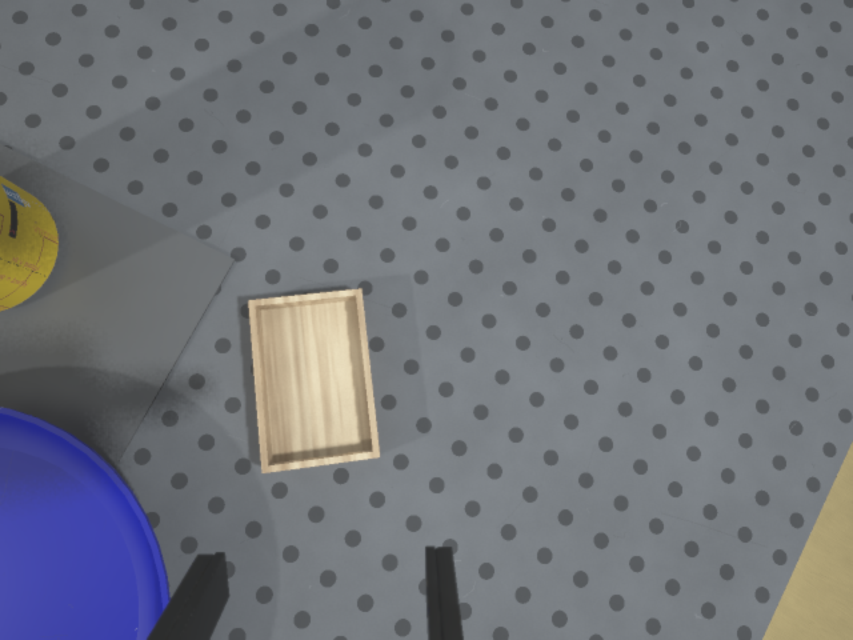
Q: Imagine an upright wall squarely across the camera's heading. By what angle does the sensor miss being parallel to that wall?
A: About 80 degrees
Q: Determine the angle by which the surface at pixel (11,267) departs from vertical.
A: About 0 degrees
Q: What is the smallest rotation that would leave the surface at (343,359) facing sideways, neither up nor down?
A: About 90 degrees
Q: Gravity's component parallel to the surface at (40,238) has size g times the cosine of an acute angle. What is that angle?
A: About 0 degrees
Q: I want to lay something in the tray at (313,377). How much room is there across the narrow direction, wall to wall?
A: About 1.9 inches
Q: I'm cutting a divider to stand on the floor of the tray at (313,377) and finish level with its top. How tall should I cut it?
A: About 0.5 inches
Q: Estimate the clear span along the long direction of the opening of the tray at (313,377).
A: About 3.0 inches
